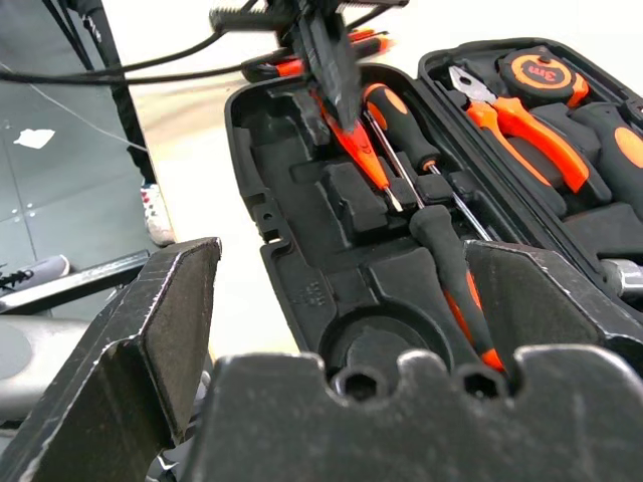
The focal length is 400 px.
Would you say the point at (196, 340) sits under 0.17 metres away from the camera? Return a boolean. True
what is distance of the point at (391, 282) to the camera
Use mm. About 196 millimetres.
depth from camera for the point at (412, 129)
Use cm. About 26.4 centimetres.
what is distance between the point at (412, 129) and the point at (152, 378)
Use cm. About 24.1 centimetres.
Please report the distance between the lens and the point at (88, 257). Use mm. About 1065 millimetres.
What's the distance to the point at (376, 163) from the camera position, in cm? About 24.3 centimetres.
